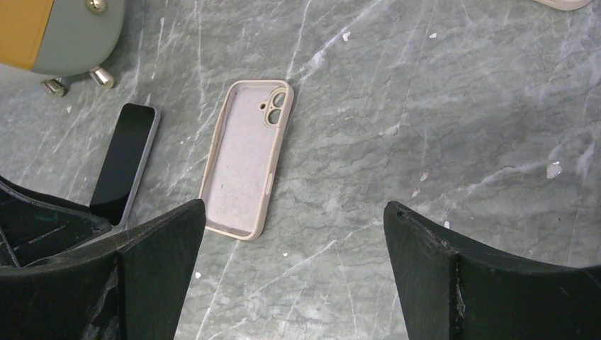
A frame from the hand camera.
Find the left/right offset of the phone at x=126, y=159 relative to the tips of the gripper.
Left by 0.210 m.
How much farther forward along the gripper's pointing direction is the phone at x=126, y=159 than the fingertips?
0.161 m.
